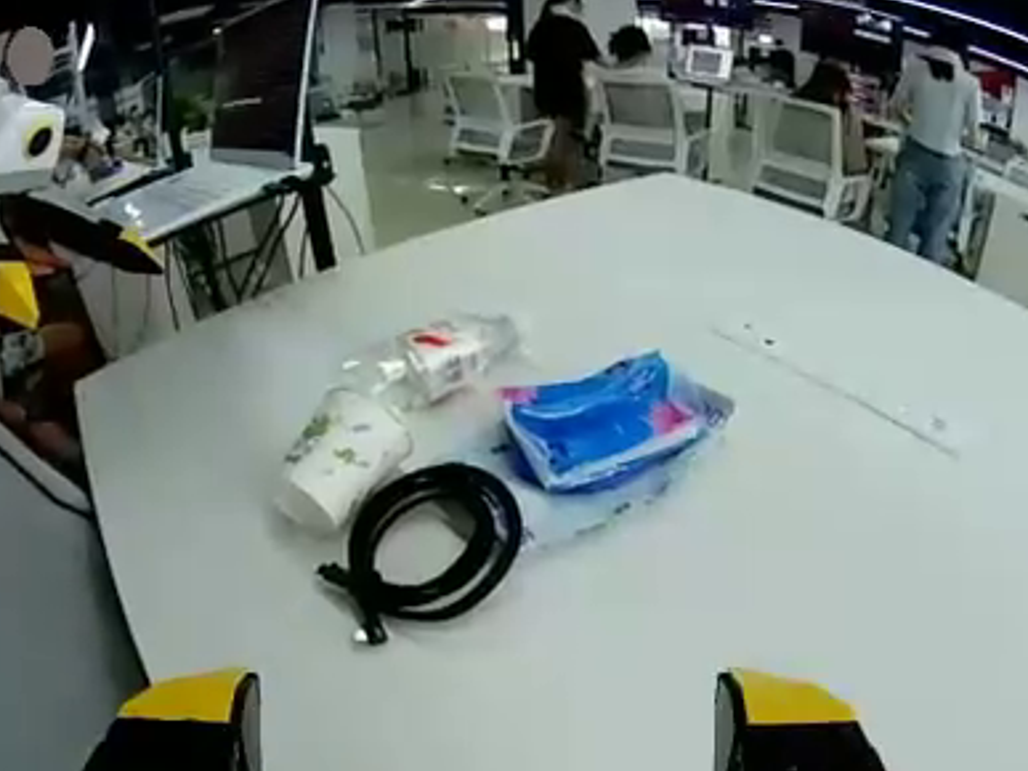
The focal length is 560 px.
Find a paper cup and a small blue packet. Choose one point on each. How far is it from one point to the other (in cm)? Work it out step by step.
Paper cup: pixel (354, 442), depth ~ 34.7 cm
Small blue packet: pixel (591, 432), depth ~ 38.5 cm
Difference across the image ~ 15.6 cm
Depth difference = 38.5 - 34.7 = 3.8 cm
Distance = sqrt(difference across the image**2 + depth difference**2) = sqrt(15.6**2 + 3.8**2) = 16.1 cm
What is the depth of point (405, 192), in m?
3.759
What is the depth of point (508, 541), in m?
0.318
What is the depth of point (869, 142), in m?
2.181
